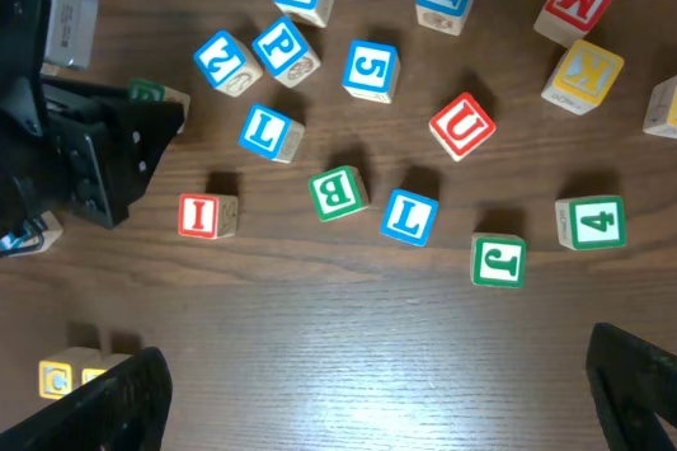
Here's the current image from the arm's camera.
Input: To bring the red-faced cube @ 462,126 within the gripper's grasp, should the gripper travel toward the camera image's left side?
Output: No
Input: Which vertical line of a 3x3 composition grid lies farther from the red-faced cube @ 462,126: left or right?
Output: Left
